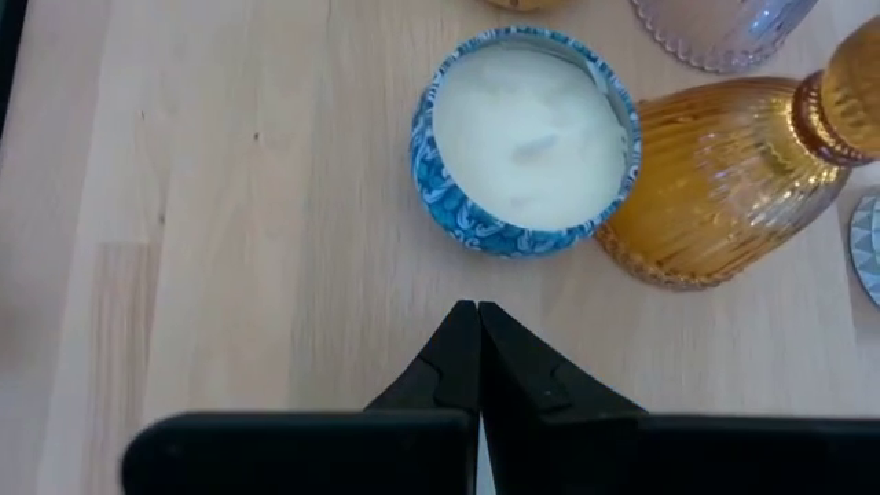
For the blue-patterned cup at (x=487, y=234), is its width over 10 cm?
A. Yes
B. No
B.
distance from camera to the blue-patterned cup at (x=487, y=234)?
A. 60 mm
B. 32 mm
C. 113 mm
C.
